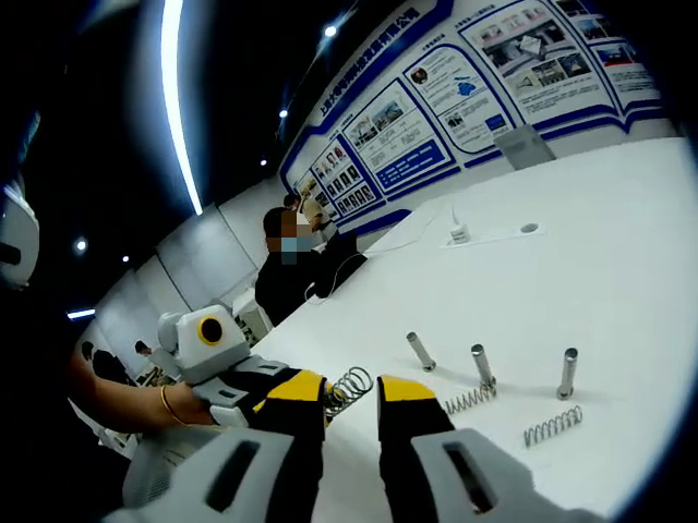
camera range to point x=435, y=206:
1.0 metres
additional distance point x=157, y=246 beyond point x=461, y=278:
3.0 metres
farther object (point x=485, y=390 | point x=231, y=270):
Point x=231, y=270
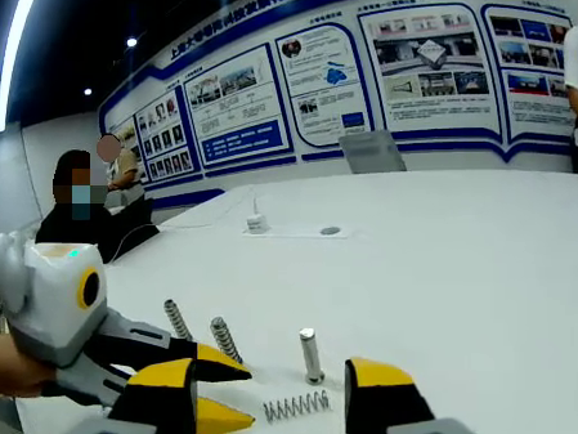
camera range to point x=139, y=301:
0.4 metres
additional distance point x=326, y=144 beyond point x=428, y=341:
2.1 metres
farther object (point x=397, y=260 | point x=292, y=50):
Point x=292, y=50
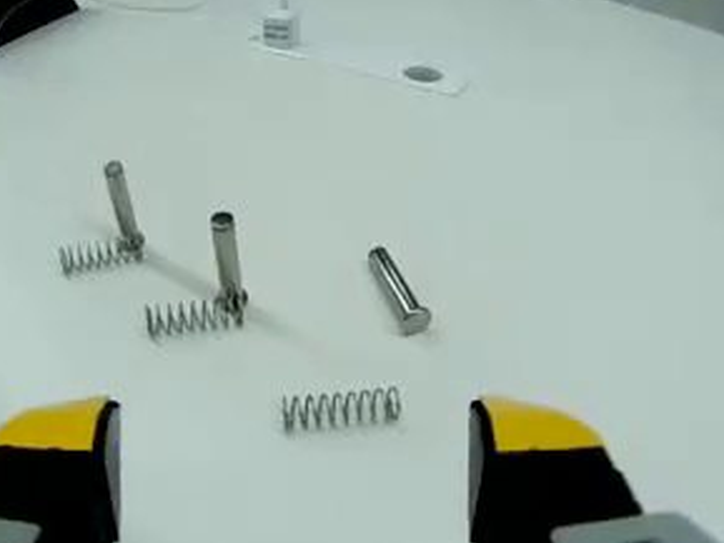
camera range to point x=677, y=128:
0.5 metres
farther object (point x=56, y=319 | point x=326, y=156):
Point x=326, y=156
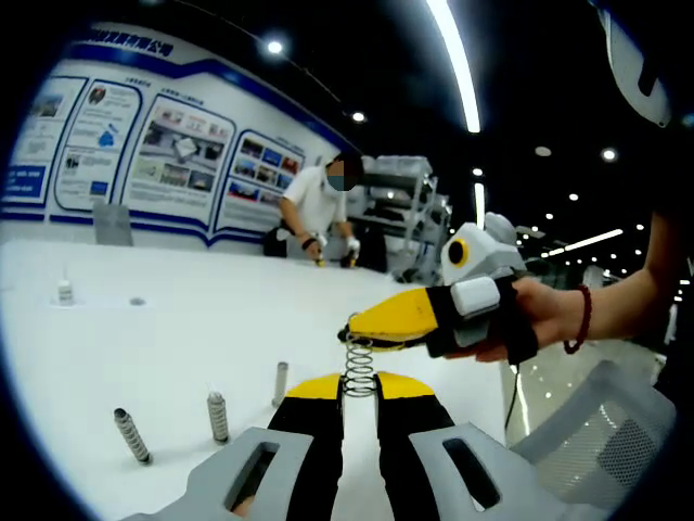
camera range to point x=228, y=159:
1.9 metres
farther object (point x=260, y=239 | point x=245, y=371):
Point x=260, y=239
